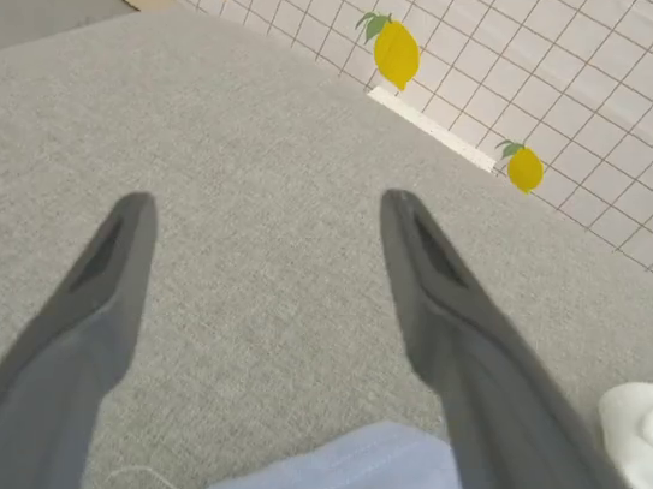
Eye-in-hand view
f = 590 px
1. Distance of the surface at (593,149) from the lens? Answer in inches. No need to be exact.
The depth is 34 inches.
2. Distance of the surface at (248,170) from the lens? Answer in inches. No need to be exact.
The depth is 12 inches.
3. Distance of the surface at (516,413) from the lens? Answer in inches. No need to be exact.
The depth is 3 inches.
4. Distance of the surface at (174,156) from the lens? Answer in inches. No need to be exact.
The depth is 12 inches.
5. Distance of the surface at (630,200) from the lens? Answer in inches. No need to be exact.
The depth is 35 inches.
